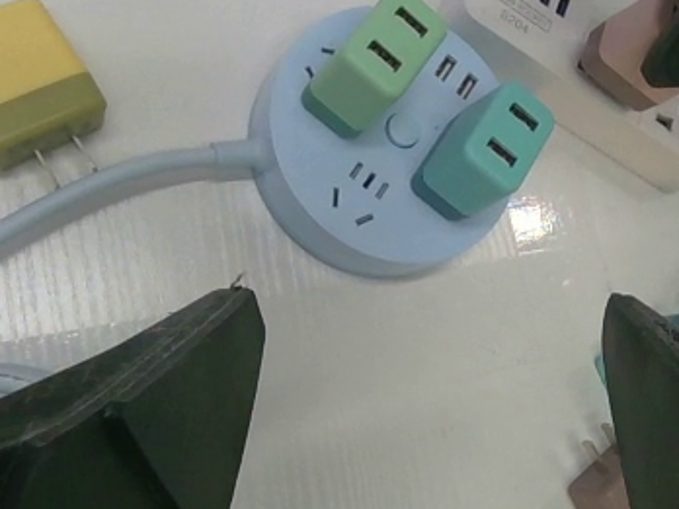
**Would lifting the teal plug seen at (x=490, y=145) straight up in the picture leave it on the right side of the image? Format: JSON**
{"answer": "yes"}

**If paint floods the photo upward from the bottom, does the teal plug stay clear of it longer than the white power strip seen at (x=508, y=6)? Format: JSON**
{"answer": "no"}

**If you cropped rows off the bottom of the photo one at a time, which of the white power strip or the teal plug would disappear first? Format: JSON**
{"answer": "the teal plug"}

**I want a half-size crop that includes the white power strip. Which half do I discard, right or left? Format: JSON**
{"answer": "left"}

